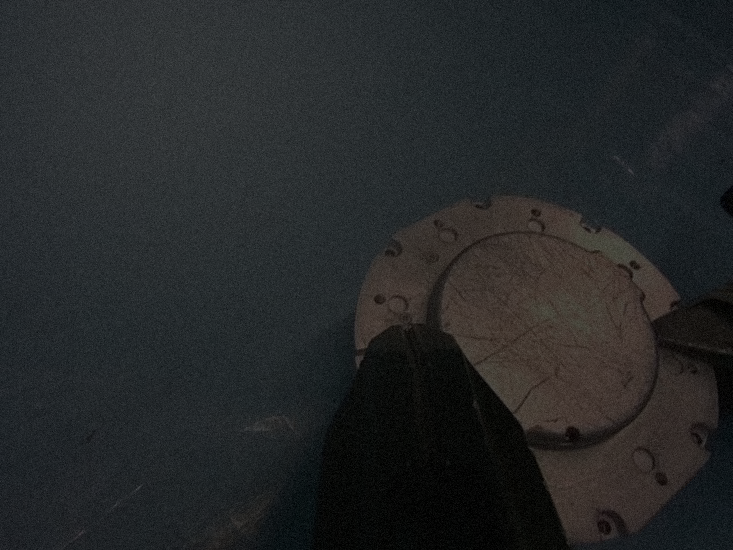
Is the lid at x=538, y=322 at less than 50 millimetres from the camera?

No.

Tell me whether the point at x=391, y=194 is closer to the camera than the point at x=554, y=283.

No.

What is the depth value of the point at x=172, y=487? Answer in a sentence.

It's 114 millimetres away.

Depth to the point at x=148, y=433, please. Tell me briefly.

Close to 120 millimetres.

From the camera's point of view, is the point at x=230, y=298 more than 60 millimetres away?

Yes.

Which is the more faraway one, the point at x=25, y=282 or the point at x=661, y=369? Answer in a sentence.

My answer is the point at x=25, y=282.

